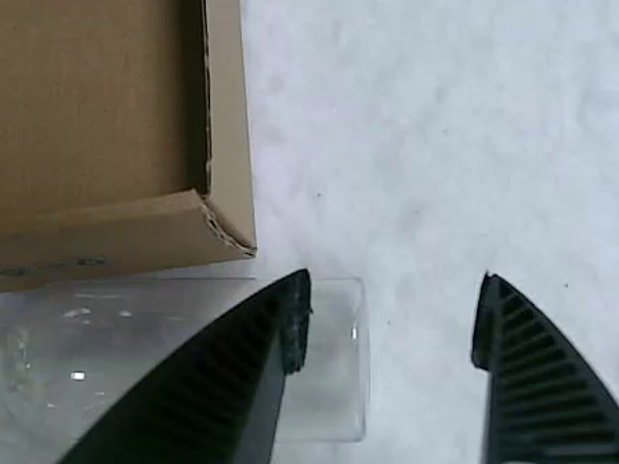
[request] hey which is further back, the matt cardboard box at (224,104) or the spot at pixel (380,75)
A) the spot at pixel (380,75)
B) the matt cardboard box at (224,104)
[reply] A) the spot at pixel (380,75)
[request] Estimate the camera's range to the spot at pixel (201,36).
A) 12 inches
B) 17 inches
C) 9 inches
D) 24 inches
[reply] C) 9 inches
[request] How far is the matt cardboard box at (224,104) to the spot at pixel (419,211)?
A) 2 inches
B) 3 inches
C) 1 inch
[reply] B) 3 inches
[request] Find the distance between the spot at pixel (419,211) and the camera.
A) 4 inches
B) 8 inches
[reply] B) 8 inches
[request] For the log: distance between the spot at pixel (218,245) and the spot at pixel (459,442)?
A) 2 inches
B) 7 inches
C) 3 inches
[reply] C) 3 inches
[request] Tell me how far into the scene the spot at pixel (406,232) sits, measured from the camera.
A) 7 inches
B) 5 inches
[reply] A) 7 inches
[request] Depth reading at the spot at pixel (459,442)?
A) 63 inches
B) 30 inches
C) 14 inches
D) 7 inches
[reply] D) 7 inches
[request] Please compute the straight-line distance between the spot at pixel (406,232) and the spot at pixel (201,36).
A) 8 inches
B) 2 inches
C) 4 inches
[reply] C) 4 inches
